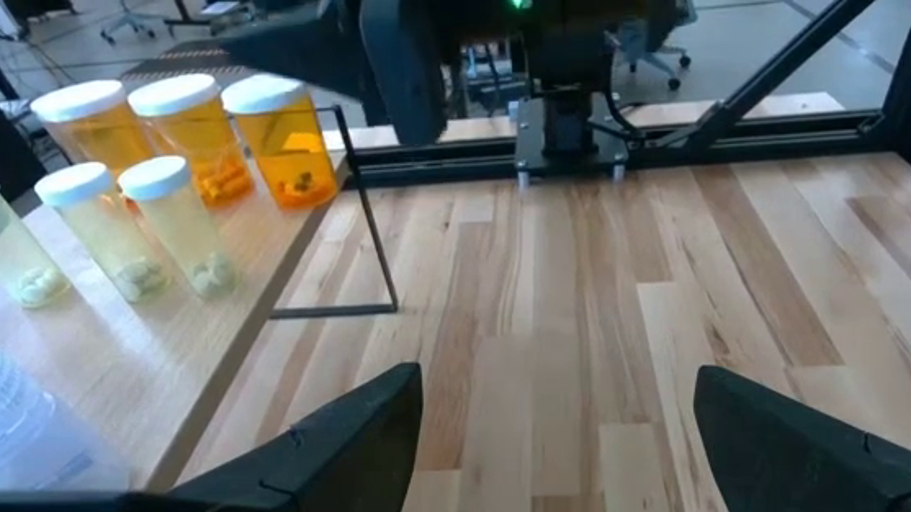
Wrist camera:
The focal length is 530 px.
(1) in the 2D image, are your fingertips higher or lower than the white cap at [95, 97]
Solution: lower
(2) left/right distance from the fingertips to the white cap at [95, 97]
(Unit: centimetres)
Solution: left: 24.8
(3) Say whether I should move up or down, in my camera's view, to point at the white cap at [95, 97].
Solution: up
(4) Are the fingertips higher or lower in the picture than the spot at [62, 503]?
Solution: higher
